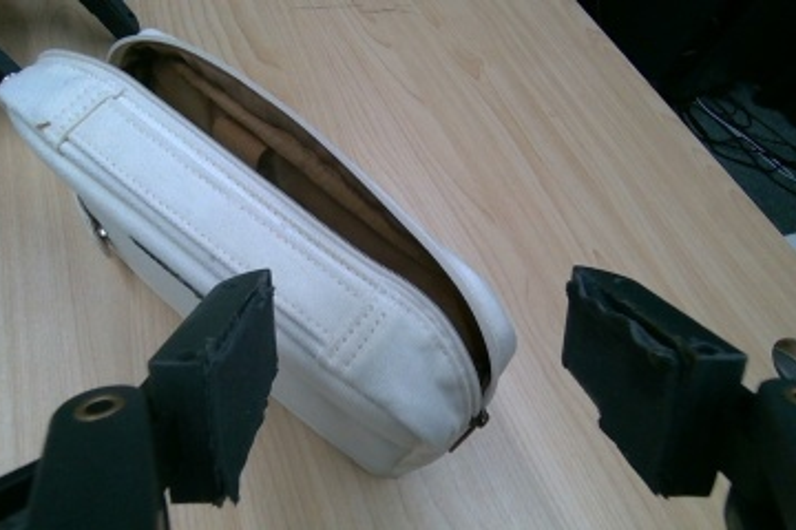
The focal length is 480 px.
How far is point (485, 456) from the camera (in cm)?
23.9
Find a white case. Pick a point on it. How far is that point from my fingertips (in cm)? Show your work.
Where the fingertips would meet: at (419, 292), depth ≈ 11.2 cm
White case: at (388, 325), depth ≈ 14.7 cm
Forward = object depth − fingertip depth = 14.7 − 11.2 = 3.5 cm
Right of the fingertips ≈ -0.7 cm
Down from the fingertips ≈ 1.2 cm
Distance = √(forward² + right² + down²) = √(3.5² + (-0.7)² + 1.2²) = 3.8 cm
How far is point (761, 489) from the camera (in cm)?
6.1
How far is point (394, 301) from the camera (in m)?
0.150
